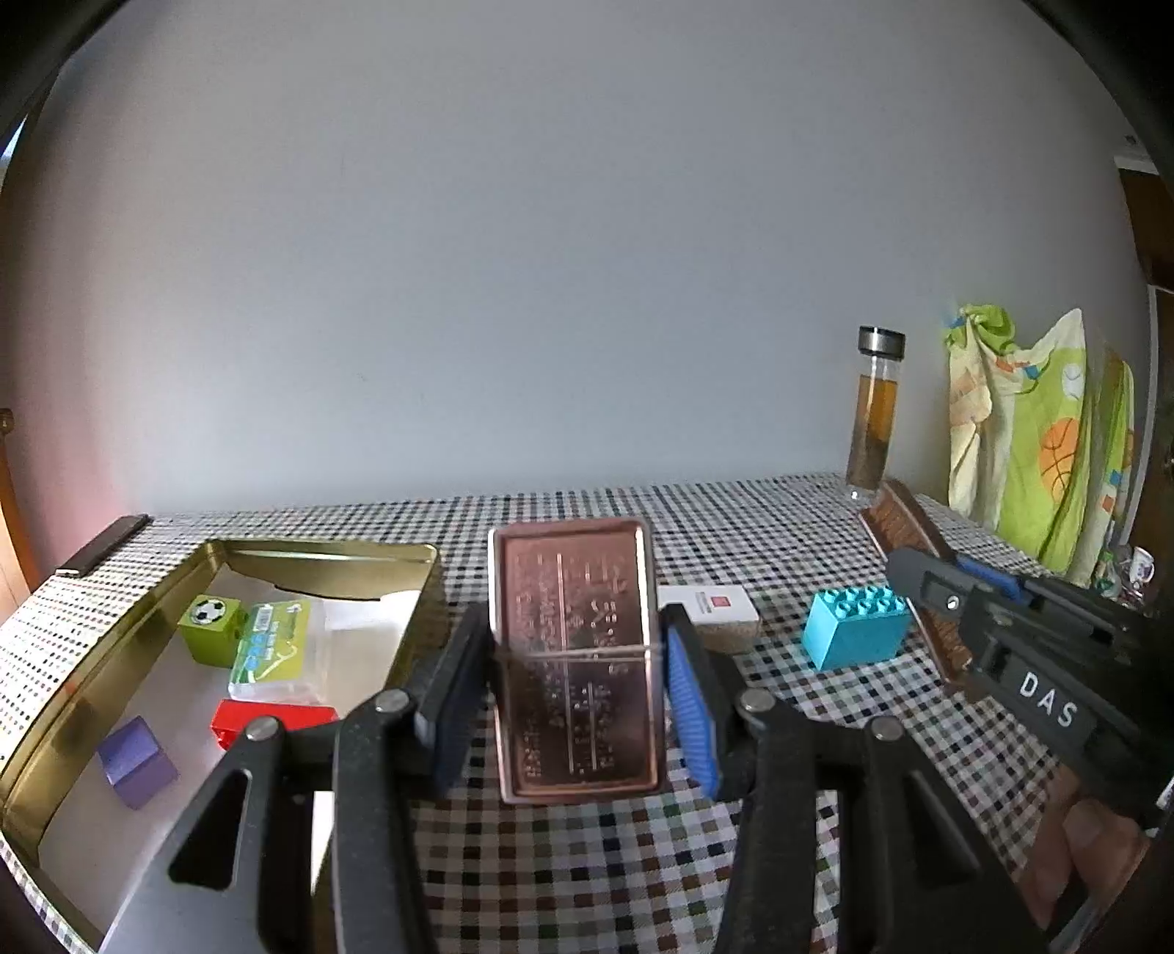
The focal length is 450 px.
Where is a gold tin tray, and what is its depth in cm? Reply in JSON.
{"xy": [360, 571], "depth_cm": 26.9}
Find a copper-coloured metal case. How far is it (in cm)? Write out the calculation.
Pixel: (572, 588)
Endpoints: (497, 665), (662, 657)
Size in pixels = sqrt((662 - 497)^2 + (665 - 657)^2) = 165 px
Real size: about 4.0 cm
Depth = focal length * real size / size in pixels = 450 * 4.0 / 165 = 10.9 cm
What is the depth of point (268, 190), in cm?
32.6
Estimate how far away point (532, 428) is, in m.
0.480
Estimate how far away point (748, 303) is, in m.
0.463
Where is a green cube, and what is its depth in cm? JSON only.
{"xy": [213, 621], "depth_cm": 19.0}
